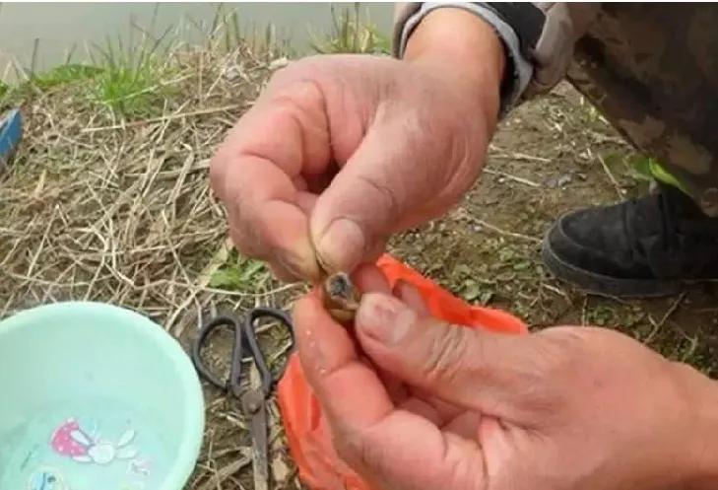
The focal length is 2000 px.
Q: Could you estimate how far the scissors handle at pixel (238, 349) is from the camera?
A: Roughly 1.65 metres
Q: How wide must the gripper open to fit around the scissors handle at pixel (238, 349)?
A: Roughly 0.09 metres
